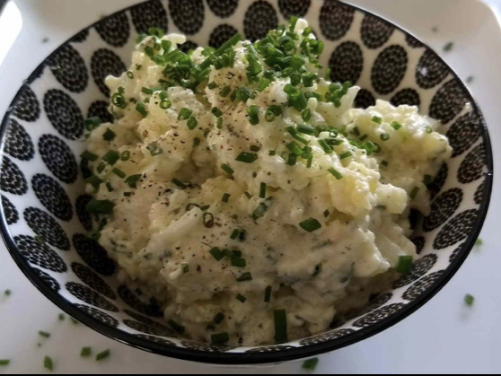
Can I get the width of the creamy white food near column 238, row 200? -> Roughly 99 mm.
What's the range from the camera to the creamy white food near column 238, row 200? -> Roughly 191 mm.
